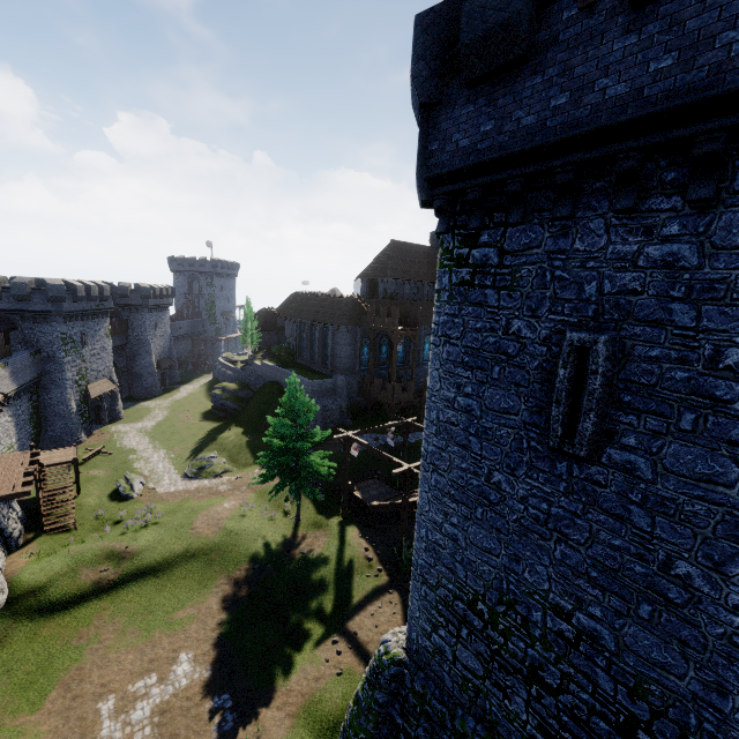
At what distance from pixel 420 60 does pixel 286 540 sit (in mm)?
26056

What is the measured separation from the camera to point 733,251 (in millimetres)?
5359

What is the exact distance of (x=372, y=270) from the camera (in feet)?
171

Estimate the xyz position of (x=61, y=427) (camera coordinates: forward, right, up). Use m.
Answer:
(38.50, -32.06, -6.08)

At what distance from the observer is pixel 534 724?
28.0ft

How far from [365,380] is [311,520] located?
1917 cm

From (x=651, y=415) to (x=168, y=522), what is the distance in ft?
97.7

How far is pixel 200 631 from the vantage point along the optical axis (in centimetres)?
1878

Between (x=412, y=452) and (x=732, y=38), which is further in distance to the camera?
(x=412, y=452)

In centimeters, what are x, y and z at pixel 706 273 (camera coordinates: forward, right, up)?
(561, 511, 146)

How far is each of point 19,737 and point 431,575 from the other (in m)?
17.1

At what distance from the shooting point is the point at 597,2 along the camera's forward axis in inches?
237

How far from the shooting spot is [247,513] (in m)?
28.0

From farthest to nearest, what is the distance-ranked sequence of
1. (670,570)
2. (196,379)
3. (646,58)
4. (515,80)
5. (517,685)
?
(196,379), (517,685), (515,80), (670,570), (646,58)

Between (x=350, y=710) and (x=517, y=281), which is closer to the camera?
(x=517, y=281)

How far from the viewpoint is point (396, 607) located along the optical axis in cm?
2003

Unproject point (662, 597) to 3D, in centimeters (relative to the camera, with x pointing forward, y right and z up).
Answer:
(639, 506, -394)

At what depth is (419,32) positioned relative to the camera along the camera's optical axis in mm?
8352

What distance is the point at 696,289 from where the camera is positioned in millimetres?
5711

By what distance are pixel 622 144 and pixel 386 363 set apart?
124 feet

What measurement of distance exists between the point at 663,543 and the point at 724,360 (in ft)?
10.5

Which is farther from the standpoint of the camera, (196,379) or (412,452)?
(196,379)

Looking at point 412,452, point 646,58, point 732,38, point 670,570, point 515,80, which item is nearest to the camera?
point 732,38
